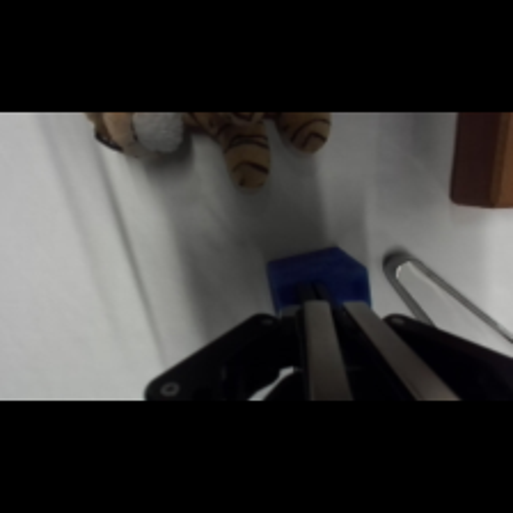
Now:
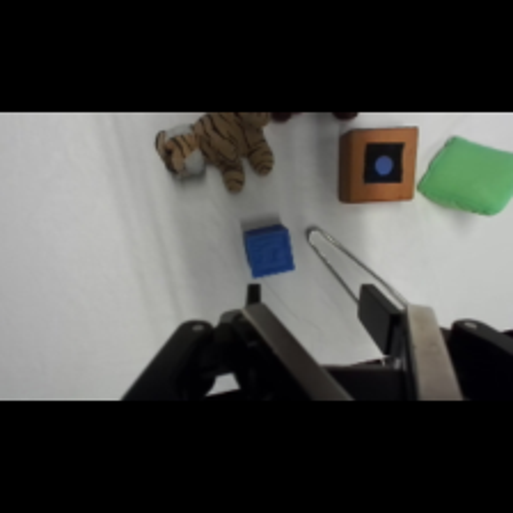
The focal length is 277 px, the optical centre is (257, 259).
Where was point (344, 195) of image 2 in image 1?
[478, 192]
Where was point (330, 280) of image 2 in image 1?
hidden
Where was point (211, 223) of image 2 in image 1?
[207, 247]
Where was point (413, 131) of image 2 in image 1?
out of view
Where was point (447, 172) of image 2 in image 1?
out of view
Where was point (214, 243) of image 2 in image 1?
[212, 284]
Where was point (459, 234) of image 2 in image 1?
out of view
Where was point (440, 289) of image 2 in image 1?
out of view
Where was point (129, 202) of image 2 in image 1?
[50, 211]
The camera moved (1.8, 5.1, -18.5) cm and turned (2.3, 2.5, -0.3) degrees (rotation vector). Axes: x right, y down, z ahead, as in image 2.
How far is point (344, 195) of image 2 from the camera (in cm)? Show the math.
Same point in image 1: (478, 192)
Lens distortion: small
Without the rotation = (478, 192) rotated by (-2.3, -2.5, 0.3) degrees = (457, 207)
Parallax in x = 457 - 344 = 113 px
Pixels from centre = 457 - 257 = 200 px
Depth = (focal length * move right - pixels from centre * move ahead) / parallax = (277 * 1.8 - 200 * (-18.5)) / 113 = (498.6 - (-3700)) / 113 = 4198.6 / 113 = 37.2 cm
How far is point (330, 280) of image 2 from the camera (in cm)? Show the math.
Same point in image 1: hidden, so can't triangulate
Depth by eye ≈ 42.2 cm
